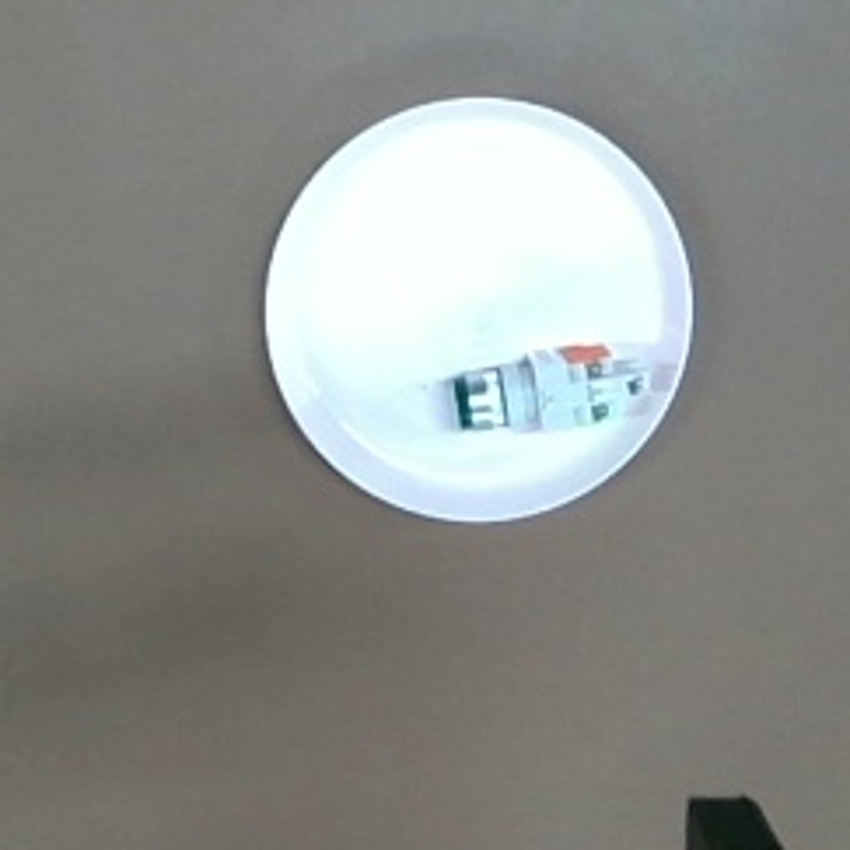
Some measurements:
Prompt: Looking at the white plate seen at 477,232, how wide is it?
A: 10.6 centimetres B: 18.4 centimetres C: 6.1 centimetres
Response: B

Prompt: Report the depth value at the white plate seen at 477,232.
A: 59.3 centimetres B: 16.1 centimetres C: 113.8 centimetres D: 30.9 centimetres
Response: A

